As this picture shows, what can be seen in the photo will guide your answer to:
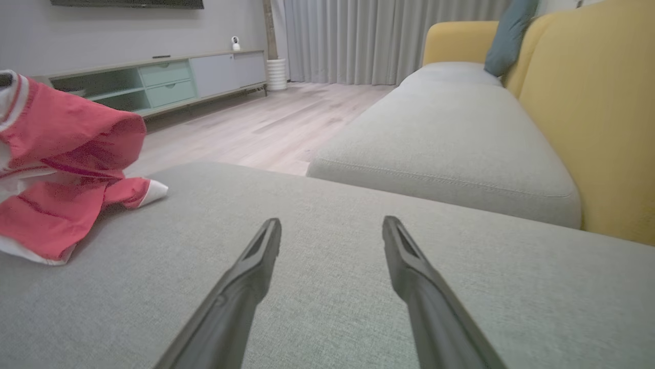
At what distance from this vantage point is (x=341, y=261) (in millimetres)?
247

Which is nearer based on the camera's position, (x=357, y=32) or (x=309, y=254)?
(x=309, y=254)

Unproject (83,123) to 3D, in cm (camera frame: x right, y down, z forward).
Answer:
(-31.8, -10.6, 31.4)

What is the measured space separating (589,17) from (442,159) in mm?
642

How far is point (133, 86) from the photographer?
184.1 centimetres

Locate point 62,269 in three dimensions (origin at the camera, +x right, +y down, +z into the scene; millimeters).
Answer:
(-292, 70, 263)

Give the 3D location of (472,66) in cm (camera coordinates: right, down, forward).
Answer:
(105.1, -100.8, 179.6)

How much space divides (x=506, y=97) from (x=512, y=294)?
1085 mm

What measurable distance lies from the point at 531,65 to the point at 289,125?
1.522m

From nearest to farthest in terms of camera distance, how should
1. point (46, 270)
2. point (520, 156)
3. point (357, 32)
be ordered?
point (46, 270) → point (520, 156) → point (357, 32)

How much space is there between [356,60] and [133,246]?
12.629 feet

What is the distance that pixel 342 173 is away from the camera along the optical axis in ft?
1.851

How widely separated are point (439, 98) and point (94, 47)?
244.6 cm

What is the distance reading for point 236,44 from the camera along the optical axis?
2828 mm

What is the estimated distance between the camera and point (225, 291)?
0.071 m

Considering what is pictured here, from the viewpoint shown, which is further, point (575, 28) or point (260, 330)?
point (575, 28)

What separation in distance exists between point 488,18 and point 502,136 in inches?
124.10

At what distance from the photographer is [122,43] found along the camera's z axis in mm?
1932

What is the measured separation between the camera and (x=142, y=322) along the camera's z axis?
20.5cm

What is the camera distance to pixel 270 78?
3.200 metres

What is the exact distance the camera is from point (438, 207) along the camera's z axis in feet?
1.106

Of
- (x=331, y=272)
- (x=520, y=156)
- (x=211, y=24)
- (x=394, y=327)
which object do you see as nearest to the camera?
(x=394, y=327)

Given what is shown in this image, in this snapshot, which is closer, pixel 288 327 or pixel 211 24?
pixel 288 327
